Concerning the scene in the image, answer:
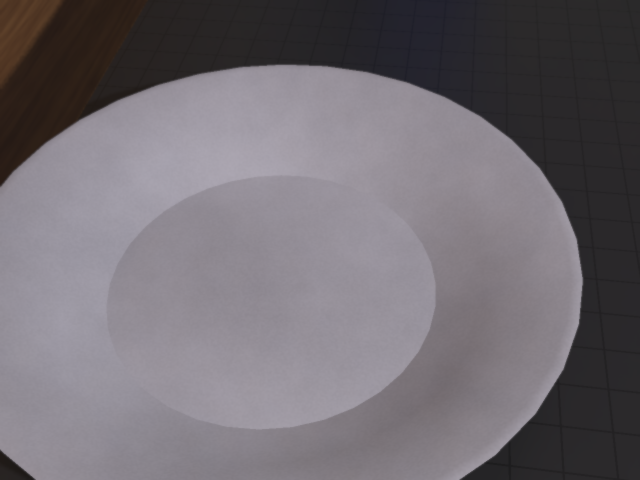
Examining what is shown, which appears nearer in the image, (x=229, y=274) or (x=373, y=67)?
(x=229, y=274)

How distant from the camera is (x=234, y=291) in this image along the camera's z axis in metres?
0.244

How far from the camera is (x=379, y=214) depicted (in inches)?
10.44

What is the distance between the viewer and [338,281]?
0.245m

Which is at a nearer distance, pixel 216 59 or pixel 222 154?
pixel 222 154

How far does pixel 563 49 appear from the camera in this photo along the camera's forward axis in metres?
0.336

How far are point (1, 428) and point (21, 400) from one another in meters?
0.012

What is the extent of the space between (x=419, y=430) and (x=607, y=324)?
0.075 meters

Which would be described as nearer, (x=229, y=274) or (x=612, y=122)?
(x=229, y=274)

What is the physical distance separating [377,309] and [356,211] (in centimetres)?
4.2

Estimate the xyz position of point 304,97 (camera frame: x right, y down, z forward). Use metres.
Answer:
(-0.006, -0.052, 0.287)

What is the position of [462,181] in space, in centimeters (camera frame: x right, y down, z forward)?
(4.7, -1.9, 26.0)

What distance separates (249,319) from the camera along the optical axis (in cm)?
23.6

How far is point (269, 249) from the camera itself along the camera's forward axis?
25.6cm

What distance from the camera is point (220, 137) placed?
28.4 centimetres

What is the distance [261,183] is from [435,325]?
0.084 metres

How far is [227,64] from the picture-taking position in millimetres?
336
